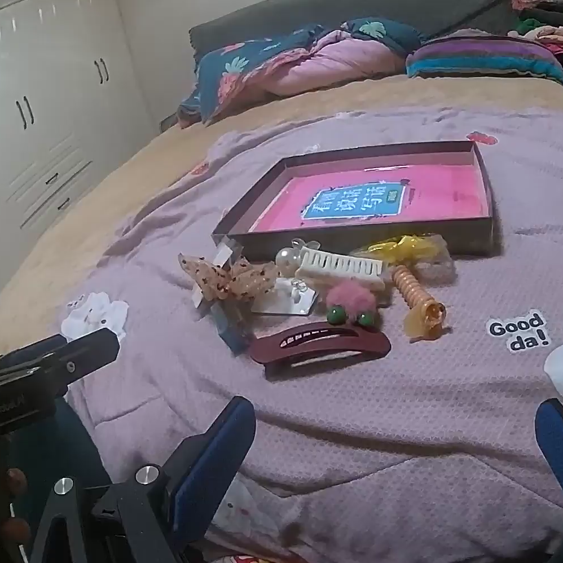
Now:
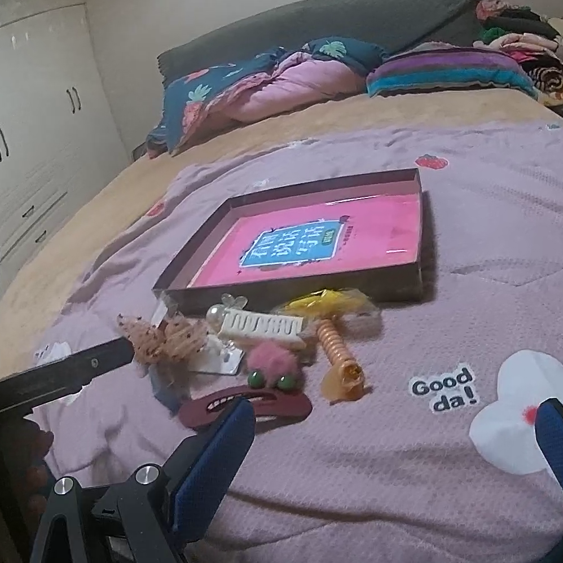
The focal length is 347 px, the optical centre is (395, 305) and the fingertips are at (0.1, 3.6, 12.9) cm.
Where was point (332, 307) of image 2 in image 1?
[411, 253]
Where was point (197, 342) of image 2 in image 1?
[268, 281]
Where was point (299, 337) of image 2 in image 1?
[379, 278]
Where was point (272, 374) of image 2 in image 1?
[354, 311]
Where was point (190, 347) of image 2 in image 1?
[261, 285]
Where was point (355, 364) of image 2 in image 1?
[438, 303]
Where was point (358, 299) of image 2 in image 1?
[437, 246]
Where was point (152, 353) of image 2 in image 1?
[223, 289]
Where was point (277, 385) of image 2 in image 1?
[358, 322]
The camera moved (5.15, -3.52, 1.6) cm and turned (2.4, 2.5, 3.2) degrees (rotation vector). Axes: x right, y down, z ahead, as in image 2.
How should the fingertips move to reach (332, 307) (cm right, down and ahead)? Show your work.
Same point in image 1: (411, 253)
Lens distortion: small
Without the rotation = (411, 253) rotated by (-2.4, -2.5, -3.2) degrees = (393, 267)
Parallax in x = 393 - 332 = 61 px
Pixels from centre = 393 - 395 = -2 px
Depth = (focal length * move right - pixels from centre * move ahead) / parallax = (347 * 5.15 - (-2) * 1.6) / 61 = (1787.05 - (-3.2)) / 61 = 1790.25 / 61 = 29.3 cm
Right of the camera = (x - centre x) * depth / focal length = (332 - 395) * 29.3 / 347 = -5.3 cm
Down from the camera = (y - centre y) * depth / focal length = (307 - 305) * 29.3 / 347 = 0.2 cm
Offset = (right, down, depth) - fingertips = (-5.3, 0.2, 29.3) - (0.1, 3.6, 12.9) = (-5.4, -3.4, 16.4) cm
Would the fingertips close on that exact spot? no
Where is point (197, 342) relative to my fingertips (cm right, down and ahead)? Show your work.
Same point in image 1: (268, 281)
Lens distortion: too large to triangulate
Depth ≈ 27.8 cm
Right of the camera ≈ -18.1 cm
Down from the camera ≈ 3.3 cm
Offset = (right, down, depth) - fingertips = (-18.1, 3.3, 27.8) - (0.1, 3.6, 12.9) = (-18.2, -0.3, 14.9) cm
Would the fingertips close on that exact spot? no
